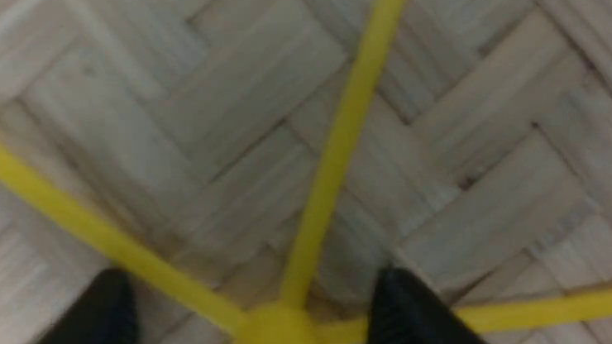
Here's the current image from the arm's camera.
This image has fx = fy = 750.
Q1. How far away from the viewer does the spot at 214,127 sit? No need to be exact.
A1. 0.12 metres.

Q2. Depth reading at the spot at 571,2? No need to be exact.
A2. 0.13 metres.

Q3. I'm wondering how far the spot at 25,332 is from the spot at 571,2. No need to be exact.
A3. 0.11 metres.

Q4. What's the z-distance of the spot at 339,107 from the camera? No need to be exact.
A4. 0.12 metres.

